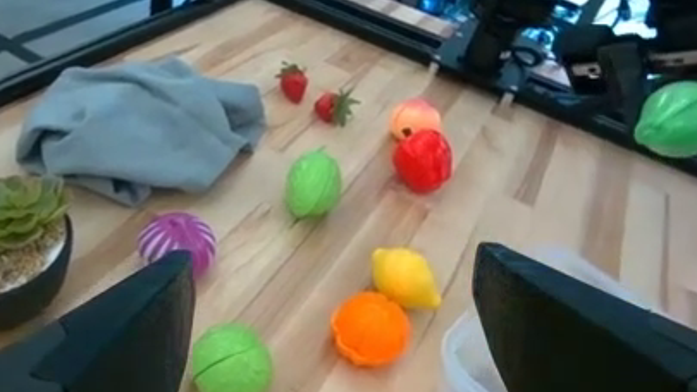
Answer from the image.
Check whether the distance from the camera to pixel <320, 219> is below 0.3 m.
no
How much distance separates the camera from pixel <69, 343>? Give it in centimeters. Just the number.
6.5
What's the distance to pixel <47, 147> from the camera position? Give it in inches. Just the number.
17.0
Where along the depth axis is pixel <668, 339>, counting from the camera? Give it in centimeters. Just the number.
7.2
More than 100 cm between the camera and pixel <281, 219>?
no
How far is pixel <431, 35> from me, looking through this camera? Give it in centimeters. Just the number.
83.8
